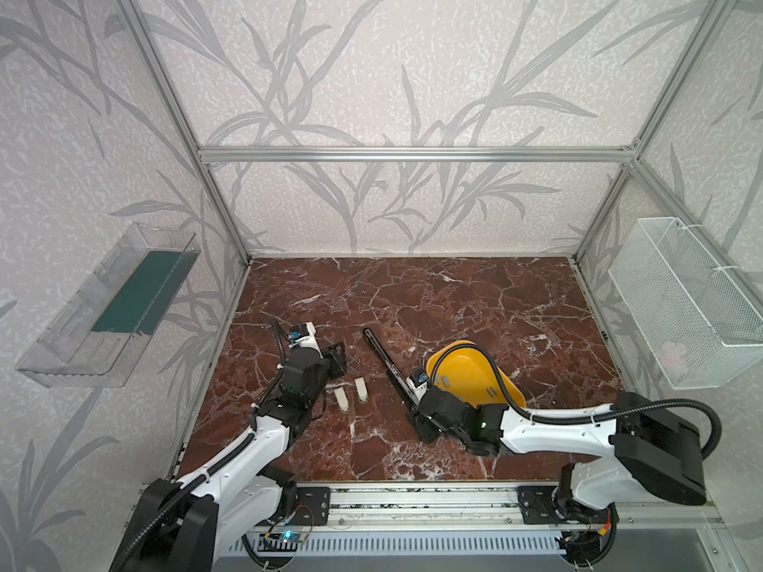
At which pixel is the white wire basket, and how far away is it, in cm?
(693, 338), 78.2 cm
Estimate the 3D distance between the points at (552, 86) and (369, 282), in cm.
73.9
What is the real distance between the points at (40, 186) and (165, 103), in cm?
39.0
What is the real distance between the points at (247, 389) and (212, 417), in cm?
10.0
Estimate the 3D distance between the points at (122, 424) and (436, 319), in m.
0.795
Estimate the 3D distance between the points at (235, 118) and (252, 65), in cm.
14.9
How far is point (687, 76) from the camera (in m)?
0.802
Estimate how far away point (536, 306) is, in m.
1.108
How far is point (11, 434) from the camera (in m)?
0.524
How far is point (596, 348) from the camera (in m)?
1.019
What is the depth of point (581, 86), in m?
0.860
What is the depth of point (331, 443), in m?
0.843
